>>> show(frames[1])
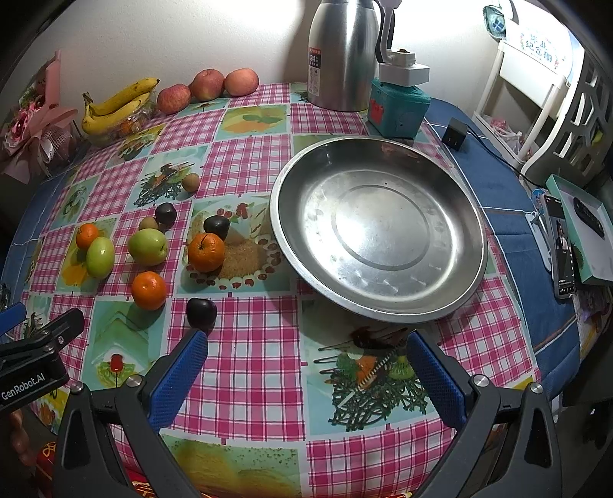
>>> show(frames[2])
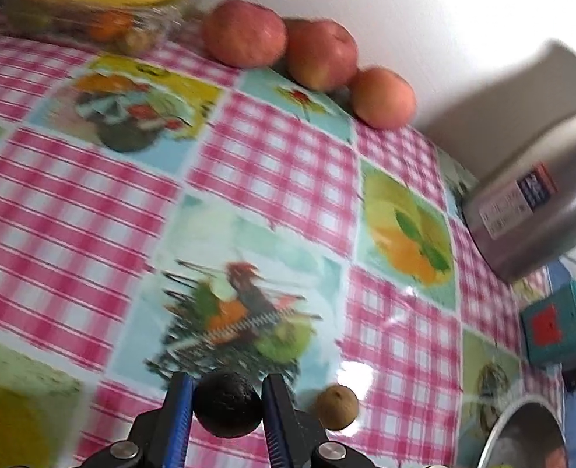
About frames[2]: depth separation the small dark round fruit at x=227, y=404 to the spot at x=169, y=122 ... 12.8 centimeters
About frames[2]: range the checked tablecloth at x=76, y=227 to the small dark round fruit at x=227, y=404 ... 12.6 centimeters
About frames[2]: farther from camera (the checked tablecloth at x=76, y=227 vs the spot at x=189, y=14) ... The spot at x=189, y=14
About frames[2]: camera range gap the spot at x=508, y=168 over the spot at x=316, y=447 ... 25.6 centimeters
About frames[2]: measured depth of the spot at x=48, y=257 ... 15.0 centimeters
